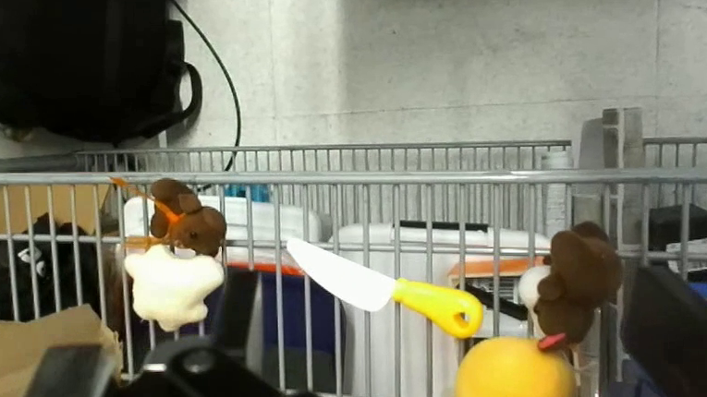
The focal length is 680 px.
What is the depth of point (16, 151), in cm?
108.9
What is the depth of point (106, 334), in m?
0.501
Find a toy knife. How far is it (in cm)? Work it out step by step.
Position in the image: (359, 284)
Opposite edges: (299, 264), (480, 321)
Apparent span = sqrt((480 - 299)**2 + (321 - 264)**2) = 190 px
Physical span ~ 12.0 cm
Distance from the camera = focal length * physical span / apparent span = 680 * 12.0 / 190 = 42.9 cm
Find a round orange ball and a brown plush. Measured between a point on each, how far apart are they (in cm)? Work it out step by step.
Round orange ball: at (515, 378), depth ~ 36.1 cm
Brown plush: at (580, 284), depth ~ 35.3 cm
Gap across the image ~ 6.0 cm
Depth gap = 36.1 - 35.3 = 0.8 cm
Total distance = sqrt(gap across the image**2 + depth gap**2) = sqrt(6.0**2 + 0.8**2) = 6.1 cm
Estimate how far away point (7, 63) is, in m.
0.909
